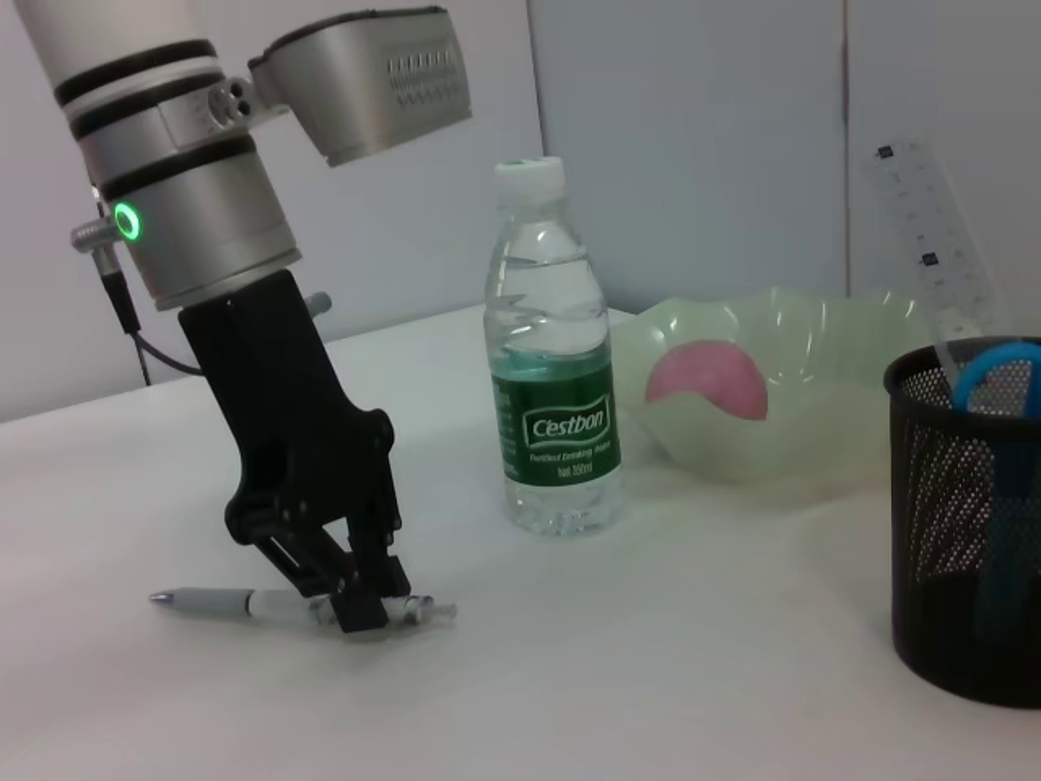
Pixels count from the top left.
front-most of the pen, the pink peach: the pen
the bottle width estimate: 5.9 cm
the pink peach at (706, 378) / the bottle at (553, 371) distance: 11.5 cm
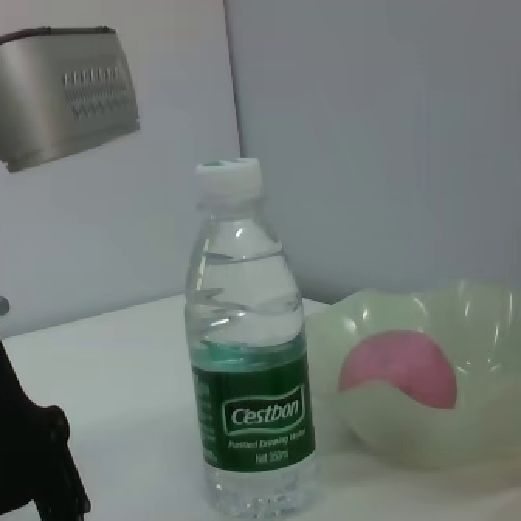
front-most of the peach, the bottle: the bottle
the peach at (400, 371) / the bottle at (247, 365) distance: 11.7 cm
